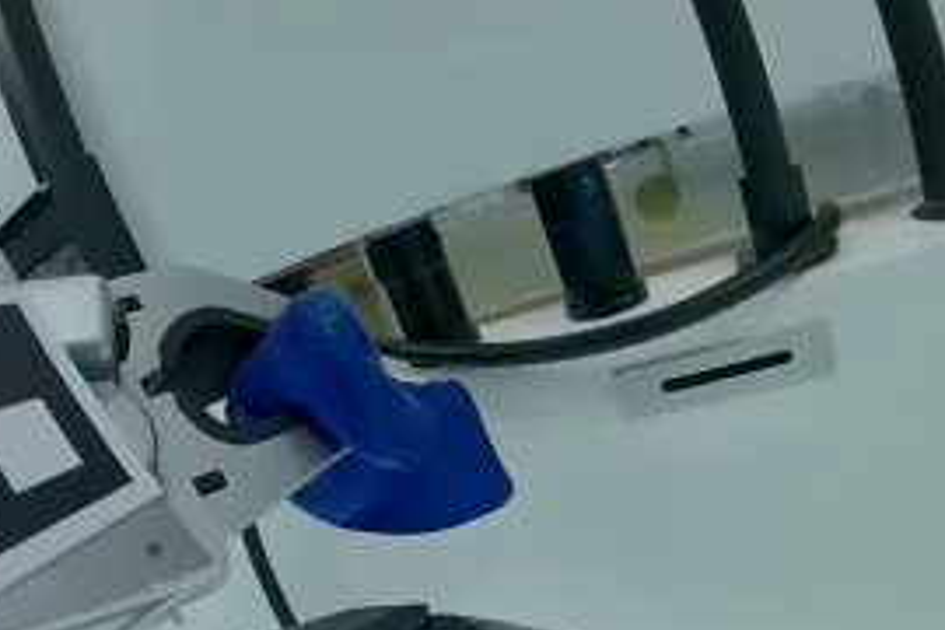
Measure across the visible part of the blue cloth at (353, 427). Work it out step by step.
Actual span ≈ 10.8 cm
Edge pixels: (252, 351), (473, 517)
Span in pixels = sqrt((473 - 252)^2 + (517 - 351)^2) = 276 px
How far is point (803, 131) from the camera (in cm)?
61.1
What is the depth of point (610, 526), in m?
0.285
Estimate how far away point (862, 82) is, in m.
0.553
